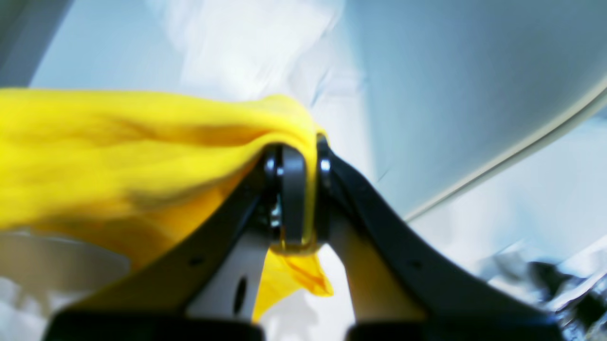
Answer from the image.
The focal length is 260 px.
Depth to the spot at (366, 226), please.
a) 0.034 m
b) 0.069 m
b
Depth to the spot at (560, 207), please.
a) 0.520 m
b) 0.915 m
a
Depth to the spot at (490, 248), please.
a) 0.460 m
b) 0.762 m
a
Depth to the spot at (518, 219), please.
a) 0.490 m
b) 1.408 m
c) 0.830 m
a
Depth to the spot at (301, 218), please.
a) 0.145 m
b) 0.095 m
b
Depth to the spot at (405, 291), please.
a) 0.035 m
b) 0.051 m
b
